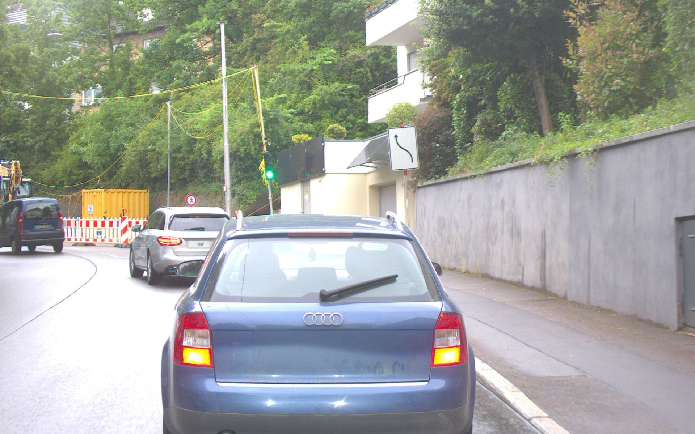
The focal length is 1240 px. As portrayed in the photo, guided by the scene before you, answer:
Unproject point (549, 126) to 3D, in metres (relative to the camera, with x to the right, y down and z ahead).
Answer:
(3.74, -1.56, 22.72)

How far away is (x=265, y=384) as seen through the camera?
5986 mm

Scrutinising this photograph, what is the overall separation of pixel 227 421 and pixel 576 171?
11517mm

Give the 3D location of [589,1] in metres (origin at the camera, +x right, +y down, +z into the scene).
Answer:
(4.11, -3.53, 20.88)

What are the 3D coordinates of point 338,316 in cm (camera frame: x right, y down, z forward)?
(-3, 50, 605)

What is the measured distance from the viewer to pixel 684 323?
41.8 feet

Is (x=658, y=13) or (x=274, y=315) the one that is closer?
(x=274, y=315)

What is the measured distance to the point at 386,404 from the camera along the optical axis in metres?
5.98

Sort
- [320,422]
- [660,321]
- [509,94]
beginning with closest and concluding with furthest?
[320,422], [660,321], [509,94]

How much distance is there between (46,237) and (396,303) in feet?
116

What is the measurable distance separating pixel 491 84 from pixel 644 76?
25.0 feet

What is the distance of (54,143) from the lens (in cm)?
6720

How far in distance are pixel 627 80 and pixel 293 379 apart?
40.1 ft

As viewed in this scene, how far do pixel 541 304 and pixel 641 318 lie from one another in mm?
2406

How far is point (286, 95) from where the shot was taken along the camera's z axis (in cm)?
4740

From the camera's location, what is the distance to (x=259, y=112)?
4872 cm

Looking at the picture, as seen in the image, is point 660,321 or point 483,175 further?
point 483,175

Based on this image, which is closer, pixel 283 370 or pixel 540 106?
pixel 283 370

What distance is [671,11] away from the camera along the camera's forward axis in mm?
16812

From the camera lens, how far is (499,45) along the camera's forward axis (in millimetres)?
21948

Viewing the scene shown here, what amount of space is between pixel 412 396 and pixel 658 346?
6353mm

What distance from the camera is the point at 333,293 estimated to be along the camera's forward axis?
6.14 metres

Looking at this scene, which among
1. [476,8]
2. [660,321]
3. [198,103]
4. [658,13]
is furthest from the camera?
[198,103]
